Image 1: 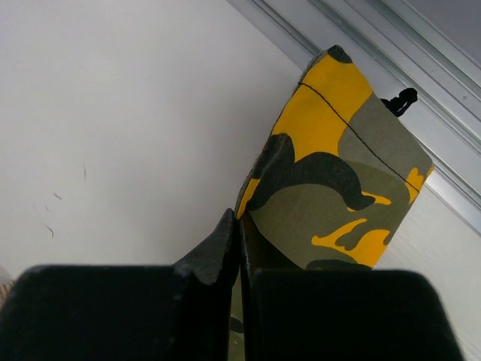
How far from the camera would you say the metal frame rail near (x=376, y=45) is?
about 23.5cm

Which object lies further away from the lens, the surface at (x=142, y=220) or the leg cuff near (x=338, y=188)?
the surface at (x=142, y=220)

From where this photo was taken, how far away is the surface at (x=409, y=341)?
about 3.0cm

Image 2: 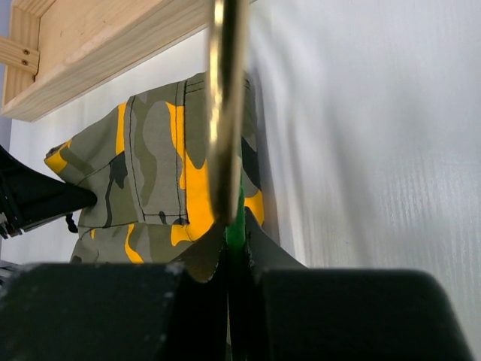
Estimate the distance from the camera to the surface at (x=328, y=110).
about 21.2cm

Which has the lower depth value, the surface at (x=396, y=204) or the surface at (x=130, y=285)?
the surface at (x=130, y=285)

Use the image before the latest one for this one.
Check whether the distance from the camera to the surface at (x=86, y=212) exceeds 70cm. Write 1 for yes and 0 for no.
0

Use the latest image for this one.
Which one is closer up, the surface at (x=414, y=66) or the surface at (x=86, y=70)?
the surface at (x=414, y=66)

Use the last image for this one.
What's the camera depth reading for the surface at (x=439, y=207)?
about 16.7cm

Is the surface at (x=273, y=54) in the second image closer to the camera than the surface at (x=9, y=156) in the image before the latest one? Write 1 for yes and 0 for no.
1

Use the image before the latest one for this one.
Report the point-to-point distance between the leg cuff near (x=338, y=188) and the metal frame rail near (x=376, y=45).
about 14.1cm

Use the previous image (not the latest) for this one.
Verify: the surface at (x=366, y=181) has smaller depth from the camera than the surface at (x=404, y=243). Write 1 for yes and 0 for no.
1

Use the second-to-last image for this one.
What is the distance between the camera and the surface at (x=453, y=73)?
about 23.2cm

